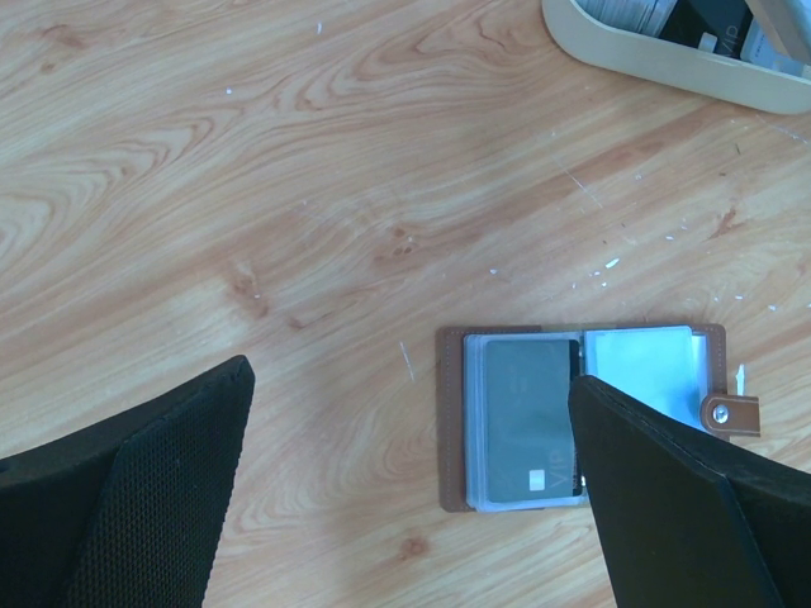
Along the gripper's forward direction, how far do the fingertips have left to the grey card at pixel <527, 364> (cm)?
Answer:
8.7 cm
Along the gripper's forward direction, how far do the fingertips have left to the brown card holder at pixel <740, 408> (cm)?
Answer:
6.5 cm
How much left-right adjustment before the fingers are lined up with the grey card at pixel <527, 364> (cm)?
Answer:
Right: 6.1 cm
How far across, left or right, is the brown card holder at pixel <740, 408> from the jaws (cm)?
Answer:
Right: 17.3 cm
